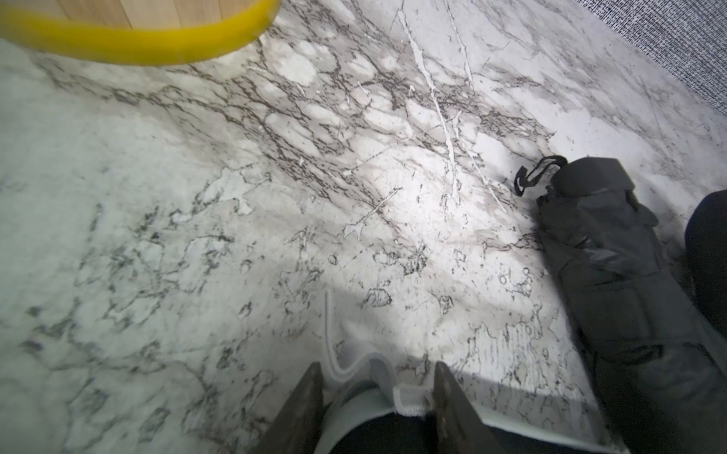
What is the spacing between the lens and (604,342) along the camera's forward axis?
0.448ft

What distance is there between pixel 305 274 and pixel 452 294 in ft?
0.247

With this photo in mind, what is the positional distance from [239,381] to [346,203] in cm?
8.0

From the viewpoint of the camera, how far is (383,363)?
104 mm

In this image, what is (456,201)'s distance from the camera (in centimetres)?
15.4

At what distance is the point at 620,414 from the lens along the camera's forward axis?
0.135m

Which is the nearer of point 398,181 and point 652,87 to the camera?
point 398,181

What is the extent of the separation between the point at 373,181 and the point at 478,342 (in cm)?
9.5

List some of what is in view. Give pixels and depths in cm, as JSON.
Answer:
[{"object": "black umbrella", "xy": [613, 274], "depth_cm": 13.4}, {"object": "yellow steamer basket", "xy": [138, 51], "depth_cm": 10.6}]

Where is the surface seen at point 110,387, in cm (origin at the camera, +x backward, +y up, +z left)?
(-7.8, -4.4, 8.0)

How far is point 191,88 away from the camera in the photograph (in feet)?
0.370

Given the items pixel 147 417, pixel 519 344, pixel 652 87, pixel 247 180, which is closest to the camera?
pixel 147 417

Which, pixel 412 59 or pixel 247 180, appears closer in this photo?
pixel 247 180

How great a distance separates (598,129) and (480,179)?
19.1 centimetres

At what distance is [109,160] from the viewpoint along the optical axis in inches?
3.70

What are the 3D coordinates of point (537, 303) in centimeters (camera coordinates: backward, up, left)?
(-15.3, -4.1, -10.0)

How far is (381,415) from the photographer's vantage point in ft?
0.290

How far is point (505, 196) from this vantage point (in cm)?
17.2
